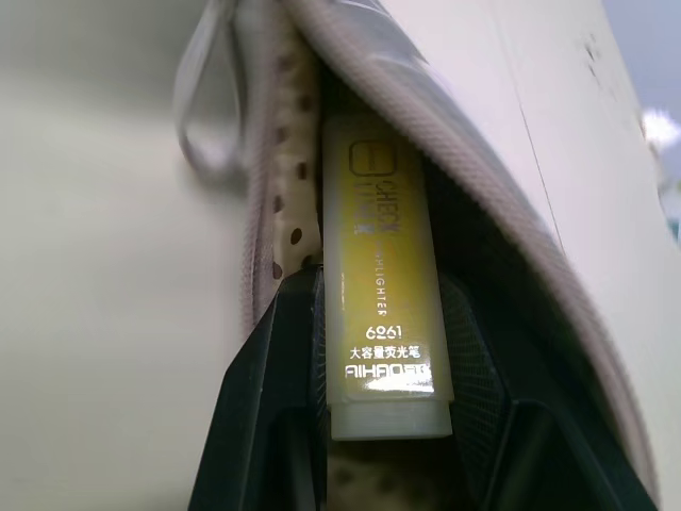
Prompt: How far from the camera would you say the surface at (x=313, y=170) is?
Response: 0.095 metres

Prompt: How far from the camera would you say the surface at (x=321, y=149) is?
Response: 0.097 metres

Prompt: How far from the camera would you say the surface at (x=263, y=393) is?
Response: 0.061 metres

